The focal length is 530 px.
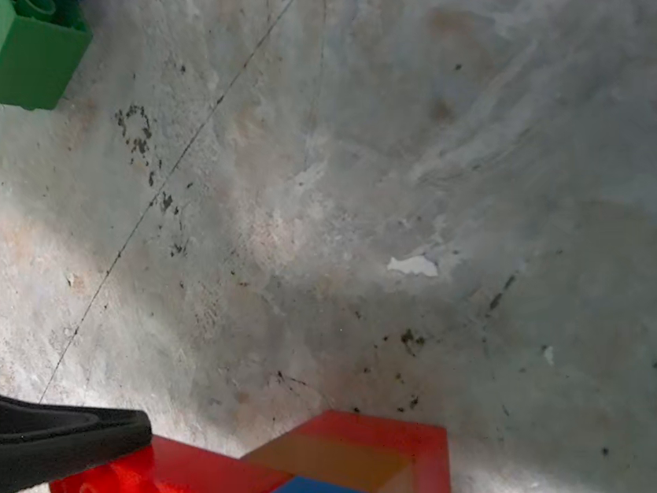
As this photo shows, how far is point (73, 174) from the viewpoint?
0.198 meters

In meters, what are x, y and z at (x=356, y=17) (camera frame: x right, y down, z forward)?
(0.005, -0.052, 0.141)

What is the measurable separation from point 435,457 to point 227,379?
6.5 centimetres

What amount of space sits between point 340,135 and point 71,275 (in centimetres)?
12.6

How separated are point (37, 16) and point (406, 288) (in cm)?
15.0

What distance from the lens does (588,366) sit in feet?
0.399

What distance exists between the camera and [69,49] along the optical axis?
18.6cm

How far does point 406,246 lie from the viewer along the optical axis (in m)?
0.137

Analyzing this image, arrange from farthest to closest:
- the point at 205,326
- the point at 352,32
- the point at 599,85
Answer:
the point at 205,326 > the point at 352,32 > the point at 599,85

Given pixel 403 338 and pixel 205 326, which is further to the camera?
pixel 205 326

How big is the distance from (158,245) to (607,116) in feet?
0.407

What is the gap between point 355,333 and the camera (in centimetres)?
14.4

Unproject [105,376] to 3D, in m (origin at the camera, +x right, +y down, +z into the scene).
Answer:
(-0.087, 0.048, 0.194)

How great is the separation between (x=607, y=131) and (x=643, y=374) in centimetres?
4.3

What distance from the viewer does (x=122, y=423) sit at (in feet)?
0.389

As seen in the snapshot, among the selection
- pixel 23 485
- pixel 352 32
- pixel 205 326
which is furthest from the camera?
pixel 205 326

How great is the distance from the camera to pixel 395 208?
0.453ft

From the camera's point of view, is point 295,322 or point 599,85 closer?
point 599,85

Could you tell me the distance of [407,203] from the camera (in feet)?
0.449

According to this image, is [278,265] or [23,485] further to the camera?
[278,265]

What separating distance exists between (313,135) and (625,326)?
7.8 centimetres

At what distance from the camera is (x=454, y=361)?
133 millimetres

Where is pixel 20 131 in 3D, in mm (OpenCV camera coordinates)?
(-136, -49, 215)
